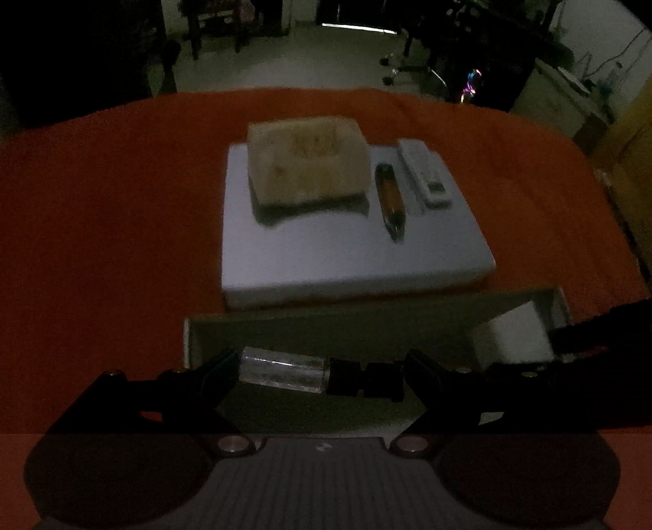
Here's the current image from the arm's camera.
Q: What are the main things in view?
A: A soft pale pack, a brown pointed item, a small white device, white boxes, a clear cylinder with a black end, and an orange cloth
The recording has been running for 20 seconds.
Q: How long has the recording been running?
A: 20 seconds
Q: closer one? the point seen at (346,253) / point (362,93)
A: the point seen at (346,253)
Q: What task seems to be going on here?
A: Moving a clear and black cylinder into or out of an open box
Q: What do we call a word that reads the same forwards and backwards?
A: It is called a palindrome.
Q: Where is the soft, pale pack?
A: It is on top of the flat white box, to the left of the brown pointed item.
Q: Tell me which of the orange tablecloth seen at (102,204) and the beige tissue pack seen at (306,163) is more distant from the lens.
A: the orange tablecloth
